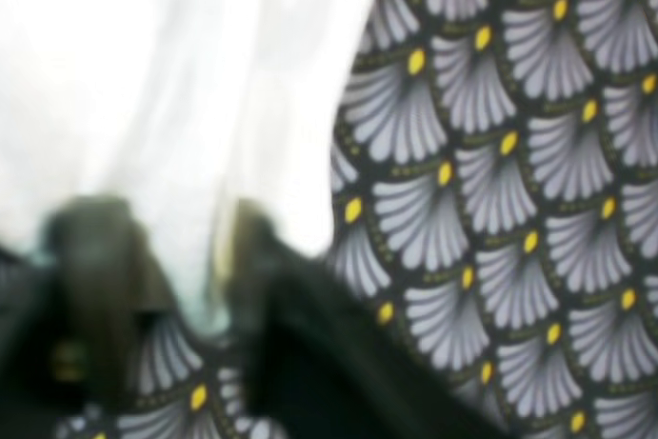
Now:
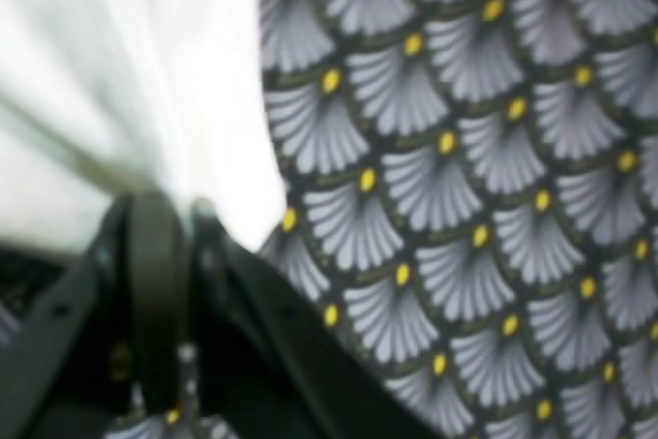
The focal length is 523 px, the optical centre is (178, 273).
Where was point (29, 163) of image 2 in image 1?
out of view
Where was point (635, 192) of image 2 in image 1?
out of view
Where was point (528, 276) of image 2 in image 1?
out of view
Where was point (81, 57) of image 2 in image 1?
out of view
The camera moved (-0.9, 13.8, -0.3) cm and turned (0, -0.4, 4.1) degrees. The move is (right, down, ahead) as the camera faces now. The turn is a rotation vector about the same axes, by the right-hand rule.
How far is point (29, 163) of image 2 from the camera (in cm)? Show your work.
Match in image 1: out of view, so can't triangulate
Depth by eye ≈ 11.5 cm
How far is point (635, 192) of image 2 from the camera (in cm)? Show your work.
Match in image 1: out of view, so can't triangulate
Depth by eye ≈ 16.9 cm
